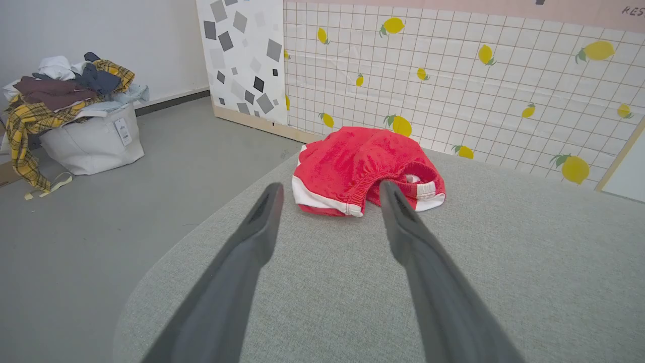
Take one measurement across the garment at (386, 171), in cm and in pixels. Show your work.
True size ≈ 19.0 cm
Edges: (295, 171), (438, 171)
Size in pixels = 438 − 295 = 143 px
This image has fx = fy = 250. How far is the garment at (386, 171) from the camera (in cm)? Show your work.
Depth = focal length × true size / size in pixels = 250 × 19.0 / 143 = 33.2 cm
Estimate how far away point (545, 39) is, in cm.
67.5
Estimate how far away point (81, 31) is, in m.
1.135
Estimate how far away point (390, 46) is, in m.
0.877
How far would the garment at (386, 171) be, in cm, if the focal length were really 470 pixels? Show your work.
Depth = focal length × true size / size in pixels = 470 × 19.0 / 143 = 62.4 cm
